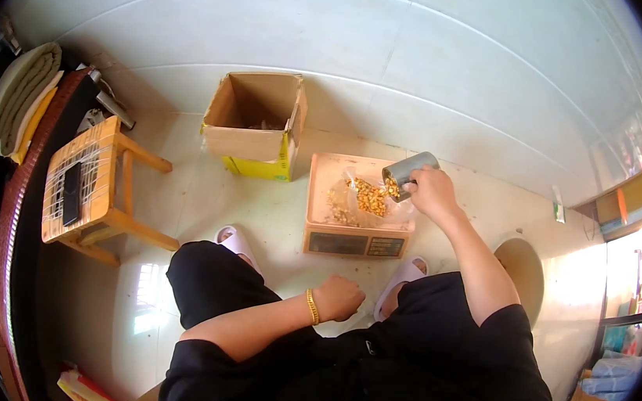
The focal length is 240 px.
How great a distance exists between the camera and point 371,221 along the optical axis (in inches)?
27.04

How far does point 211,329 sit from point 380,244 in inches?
22.65

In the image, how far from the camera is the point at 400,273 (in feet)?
2.422

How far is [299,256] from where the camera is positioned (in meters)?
0.761

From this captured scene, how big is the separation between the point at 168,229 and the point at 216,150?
1.257 ft

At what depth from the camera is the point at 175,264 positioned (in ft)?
0.994

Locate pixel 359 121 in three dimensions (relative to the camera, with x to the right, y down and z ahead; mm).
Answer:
(139, -282, 828)

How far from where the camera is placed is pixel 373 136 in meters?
0.903

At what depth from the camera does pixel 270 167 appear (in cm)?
72.7

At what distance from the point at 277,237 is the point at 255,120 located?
419 mm

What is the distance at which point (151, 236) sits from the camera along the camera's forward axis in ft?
1.687

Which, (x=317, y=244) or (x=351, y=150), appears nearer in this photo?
(x=317, y=244)

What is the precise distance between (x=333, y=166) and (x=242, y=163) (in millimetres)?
288

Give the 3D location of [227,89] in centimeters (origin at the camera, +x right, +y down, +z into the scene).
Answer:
(-27.4, -32.7, 62.1)

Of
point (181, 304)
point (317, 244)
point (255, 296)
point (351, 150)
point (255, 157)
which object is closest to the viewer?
point (181, 304)

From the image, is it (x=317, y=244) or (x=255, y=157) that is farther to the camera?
(x=317, y=244)

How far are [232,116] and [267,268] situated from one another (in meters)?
0.521

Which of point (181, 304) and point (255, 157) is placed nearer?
point (181, 304)

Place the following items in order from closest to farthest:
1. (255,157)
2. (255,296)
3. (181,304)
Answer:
(181,304), (255,296), (255,157)

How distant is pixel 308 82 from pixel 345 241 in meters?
0.489

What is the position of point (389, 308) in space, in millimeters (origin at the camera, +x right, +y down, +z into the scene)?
(220, 344, 697)

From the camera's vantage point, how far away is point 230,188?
0.814 meters

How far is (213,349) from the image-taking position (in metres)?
0.243
